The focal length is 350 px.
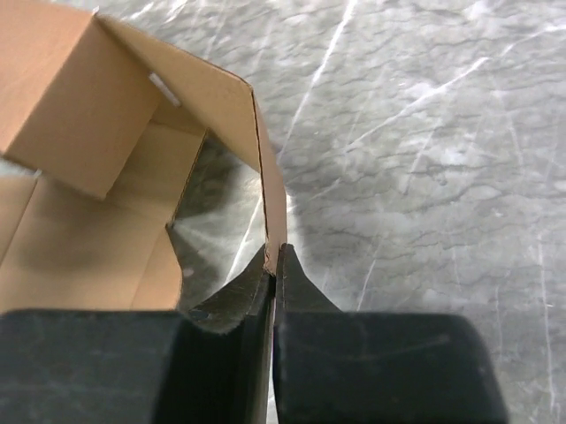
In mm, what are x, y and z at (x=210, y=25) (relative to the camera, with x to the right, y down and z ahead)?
(-52, -122, 227)

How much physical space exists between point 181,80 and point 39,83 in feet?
0.17

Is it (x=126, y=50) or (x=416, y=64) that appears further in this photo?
(x=416, y=64)

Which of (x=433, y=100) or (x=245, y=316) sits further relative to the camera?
(x=433, y=100)

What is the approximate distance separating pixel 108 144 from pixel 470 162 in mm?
185

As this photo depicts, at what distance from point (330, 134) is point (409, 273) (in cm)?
9.1

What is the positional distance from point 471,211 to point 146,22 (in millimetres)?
241

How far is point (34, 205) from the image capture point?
0.757 feet

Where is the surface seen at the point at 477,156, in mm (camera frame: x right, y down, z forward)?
(103, -29, 190)

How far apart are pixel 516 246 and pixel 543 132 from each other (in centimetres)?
6.3

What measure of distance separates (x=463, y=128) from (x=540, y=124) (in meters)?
0.04

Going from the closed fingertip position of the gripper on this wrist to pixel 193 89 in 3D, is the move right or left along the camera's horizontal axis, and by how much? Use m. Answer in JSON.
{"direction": "left", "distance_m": 0.038}

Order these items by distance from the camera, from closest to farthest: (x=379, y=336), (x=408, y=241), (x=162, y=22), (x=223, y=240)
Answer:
(x=379, y=336) < (x=408, y=241) < (x=223, y=240) < (x=162, y=22)

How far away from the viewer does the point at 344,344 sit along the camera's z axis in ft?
0.10

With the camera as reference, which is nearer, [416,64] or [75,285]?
[416,64]

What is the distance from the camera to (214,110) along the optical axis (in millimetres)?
163

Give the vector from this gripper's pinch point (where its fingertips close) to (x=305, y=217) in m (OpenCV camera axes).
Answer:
(0.015, -0.014, 0.056)

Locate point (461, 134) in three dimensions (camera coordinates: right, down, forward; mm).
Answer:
(95, -42, 192)

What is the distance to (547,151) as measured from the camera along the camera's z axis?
0.601 feet

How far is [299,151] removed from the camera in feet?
0.69

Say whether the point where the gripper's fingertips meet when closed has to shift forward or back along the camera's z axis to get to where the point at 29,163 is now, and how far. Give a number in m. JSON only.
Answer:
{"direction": "back", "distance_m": 0.022}

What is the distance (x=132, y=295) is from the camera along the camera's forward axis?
216 mm

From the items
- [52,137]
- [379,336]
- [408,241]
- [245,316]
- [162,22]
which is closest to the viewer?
[379,336]

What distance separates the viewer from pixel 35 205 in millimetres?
231

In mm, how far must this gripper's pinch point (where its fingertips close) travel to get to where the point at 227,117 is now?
66

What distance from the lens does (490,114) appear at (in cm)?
19.0

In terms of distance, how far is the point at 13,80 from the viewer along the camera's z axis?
12.6 centimetres
